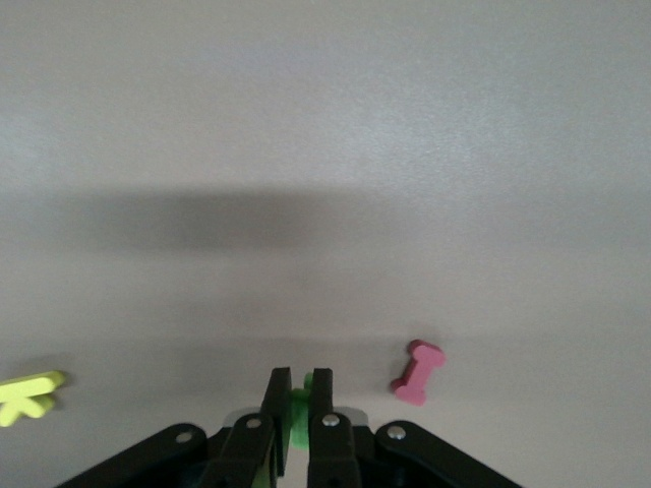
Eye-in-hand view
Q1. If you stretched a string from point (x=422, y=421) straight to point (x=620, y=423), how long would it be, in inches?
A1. Close to 4.2 in.

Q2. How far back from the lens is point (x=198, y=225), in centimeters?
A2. The camera is 19.0 cm from point (x=198, y=225).

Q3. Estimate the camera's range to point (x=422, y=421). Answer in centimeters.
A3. About 21.0 cm from the camera.

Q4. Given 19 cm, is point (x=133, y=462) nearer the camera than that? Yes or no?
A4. yes

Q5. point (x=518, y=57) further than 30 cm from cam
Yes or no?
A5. no

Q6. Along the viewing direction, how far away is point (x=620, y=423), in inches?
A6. That's 8.3 in.

